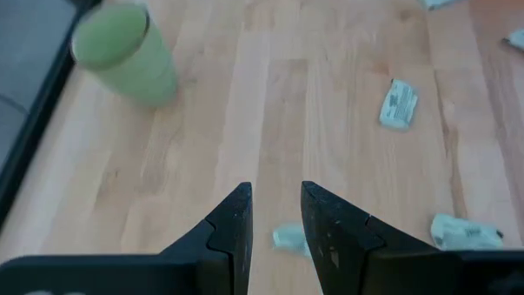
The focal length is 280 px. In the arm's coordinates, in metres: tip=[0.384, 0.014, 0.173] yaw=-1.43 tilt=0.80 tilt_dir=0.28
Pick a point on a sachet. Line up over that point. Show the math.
Sachet: at (289, 238)
Spot straight below the gripper: (286, 239)
Offset right in the image ≈ 0.003 m
Offset up in the image ≈ 0.001 m
Image right, in the arm's axes = (cos(yaw), sin(yaw)) = (cos(-1.43), sin(-1.43)) = (0.140, -0.990)
Image up, in the arm's axes = (-sin(yaw), cos(yaw)) = (0.990, 0.140)
Move = offset right × image right + offset up × image up = 0.003 × (0.140, -0.990) + 0.001 × (0.990, 0.140) = (0.001, -0.003) m
Goal = tip + move = (0.384, 0.014) + (0.001, -0.003) = (0.385, 0.011) m
Length of the move = √(0.001² + (-0.003)²) = 0.003 m
Lined up before moving (within 0.02 m)? 0.003 < 0.02, so yes
